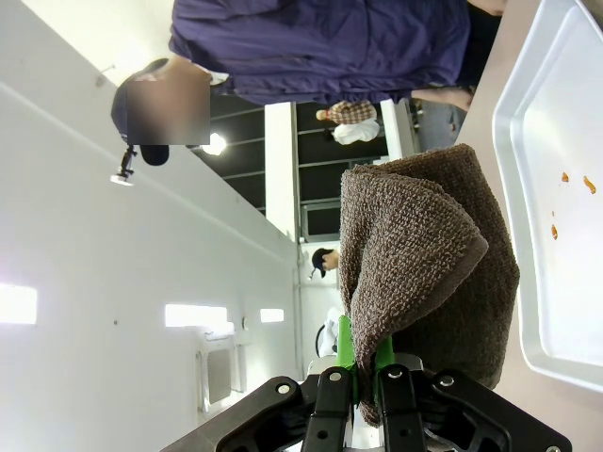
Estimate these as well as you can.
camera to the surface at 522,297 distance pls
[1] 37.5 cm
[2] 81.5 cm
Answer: 1
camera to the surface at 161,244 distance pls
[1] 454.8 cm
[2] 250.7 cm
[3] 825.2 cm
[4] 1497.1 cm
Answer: 2
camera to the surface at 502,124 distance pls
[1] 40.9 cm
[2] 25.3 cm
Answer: 1
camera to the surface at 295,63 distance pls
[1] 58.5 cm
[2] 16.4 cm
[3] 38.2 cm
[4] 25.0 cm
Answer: 1
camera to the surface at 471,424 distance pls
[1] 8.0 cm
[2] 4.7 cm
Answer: 1
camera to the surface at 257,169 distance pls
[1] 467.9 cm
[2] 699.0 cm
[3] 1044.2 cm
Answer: 2
